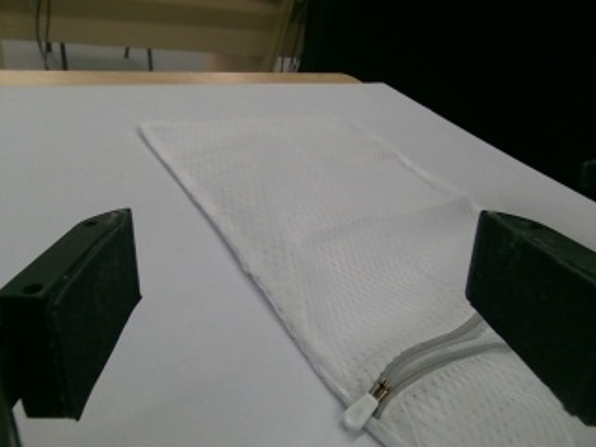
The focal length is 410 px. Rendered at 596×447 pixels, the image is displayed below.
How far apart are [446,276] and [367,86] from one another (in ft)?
1.46

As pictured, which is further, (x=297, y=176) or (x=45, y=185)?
(x=297, y=176)

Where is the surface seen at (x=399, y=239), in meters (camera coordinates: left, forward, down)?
(-0.087, 0.360, 0.014)

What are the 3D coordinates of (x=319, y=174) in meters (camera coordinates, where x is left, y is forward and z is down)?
(-0.020, 0.403, -0.049)

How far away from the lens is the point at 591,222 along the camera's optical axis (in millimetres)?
504

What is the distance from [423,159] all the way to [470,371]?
1.015ft

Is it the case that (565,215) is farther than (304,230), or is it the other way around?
(565,215)

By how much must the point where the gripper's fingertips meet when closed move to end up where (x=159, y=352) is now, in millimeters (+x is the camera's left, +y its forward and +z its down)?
(72, 92, 60)

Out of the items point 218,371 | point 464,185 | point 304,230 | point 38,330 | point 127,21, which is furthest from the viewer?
point 127,21

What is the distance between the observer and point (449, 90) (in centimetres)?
105.7

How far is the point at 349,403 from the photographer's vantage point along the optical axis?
0.714 feet

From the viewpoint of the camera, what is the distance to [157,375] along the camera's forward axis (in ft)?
0.65

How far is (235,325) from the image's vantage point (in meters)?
0.23

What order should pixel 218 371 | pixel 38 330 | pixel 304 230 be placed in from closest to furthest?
pixel 38 330 → pixel 218 371 → pixel 304 230

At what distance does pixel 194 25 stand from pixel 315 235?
1418mm

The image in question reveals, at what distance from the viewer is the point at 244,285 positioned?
10.26 inches

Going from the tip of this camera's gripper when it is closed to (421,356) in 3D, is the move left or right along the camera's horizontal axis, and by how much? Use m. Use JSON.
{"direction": "right", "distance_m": 0.075}

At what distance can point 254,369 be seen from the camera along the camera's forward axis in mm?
216

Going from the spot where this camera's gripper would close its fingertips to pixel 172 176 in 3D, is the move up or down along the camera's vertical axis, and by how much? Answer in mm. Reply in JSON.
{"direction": "up", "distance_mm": 47}

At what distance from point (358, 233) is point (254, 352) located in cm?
15.6

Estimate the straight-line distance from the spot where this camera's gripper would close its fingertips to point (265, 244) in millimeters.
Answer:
184

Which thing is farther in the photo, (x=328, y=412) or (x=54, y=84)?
(x=54, y=84)

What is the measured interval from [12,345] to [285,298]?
206 mm

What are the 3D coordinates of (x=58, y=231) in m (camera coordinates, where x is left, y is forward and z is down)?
(0.153, 0.245, 0.005)

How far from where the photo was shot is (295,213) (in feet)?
1.11

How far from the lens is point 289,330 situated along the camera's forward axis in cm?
24.4

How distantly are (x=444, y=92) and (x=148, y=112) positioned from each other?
2.901ft
